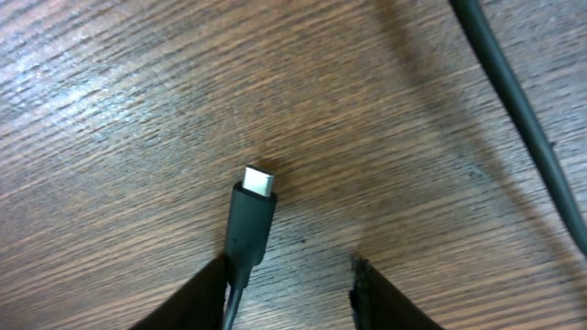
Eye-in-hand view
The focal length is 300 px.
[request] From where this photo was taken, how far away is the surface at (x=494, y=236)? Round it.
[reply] 9 centimeters
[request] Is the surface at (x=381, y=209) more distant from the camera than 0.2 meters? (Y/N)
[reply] N
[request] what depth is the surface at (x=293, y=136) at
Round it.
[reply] 8 centimeters
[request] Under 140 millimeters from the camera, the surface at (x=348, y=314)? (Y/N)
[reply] Y
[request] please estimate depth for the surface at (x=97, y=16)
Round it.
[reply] 7 centimeters
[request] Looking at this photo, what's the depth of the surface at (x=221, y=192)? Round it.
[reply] 9 centimeters
